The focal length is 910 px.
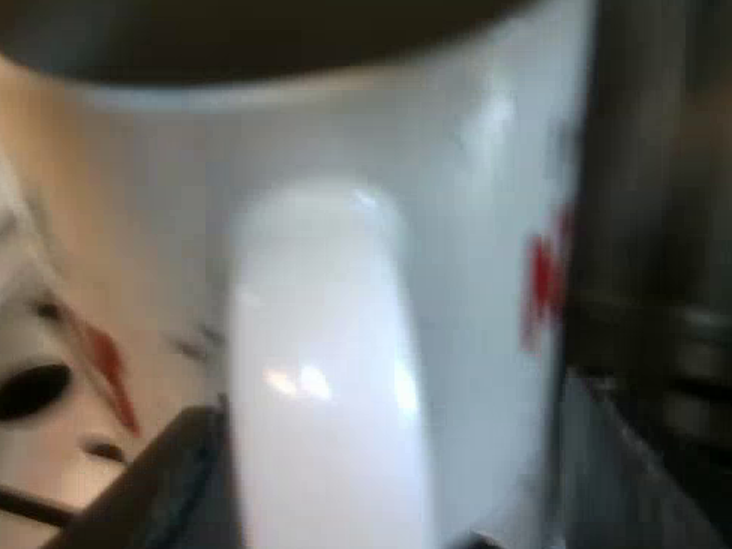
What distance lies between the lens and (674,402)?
0.578 feet

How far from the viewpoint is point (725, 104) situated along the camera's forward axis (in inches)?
6.62

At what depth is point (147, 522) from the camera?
3.81 inches

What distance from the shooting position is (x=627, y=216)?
18.4 cm

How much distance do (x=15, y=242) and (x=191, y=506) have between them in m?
0.16

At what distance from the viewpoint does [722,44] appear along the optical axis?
0.16 metres

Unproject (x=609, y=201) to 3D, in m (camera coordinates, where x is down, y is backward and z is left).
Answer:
(-0.015, -0.184, -0.049)

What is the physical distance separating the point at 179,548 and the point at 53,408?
97 mm

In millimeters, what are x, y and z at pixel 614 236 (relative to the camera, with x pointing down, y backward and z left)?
(-8, -187, -51)

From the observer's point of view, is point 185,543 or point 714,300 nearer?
point 185,543

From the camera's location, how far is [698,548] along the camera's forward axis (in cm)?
8.2

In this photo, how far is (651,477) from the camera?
0.09m

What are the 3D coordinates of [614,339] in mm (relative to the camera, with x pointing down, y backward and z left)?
(14, -190, -52)

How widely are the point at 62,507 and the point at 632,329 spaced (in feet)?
0.38

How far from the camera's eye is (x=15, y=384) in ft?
0.65

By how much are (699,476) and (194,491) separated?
5.7 cm

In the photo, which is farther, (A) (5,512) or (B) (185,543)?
(A) (5,512)

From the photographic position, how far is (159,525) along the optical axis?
0.10m

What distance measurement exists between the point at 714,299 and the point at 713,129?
0.117 feet

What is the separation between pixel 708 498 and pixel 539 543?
3.07 inches
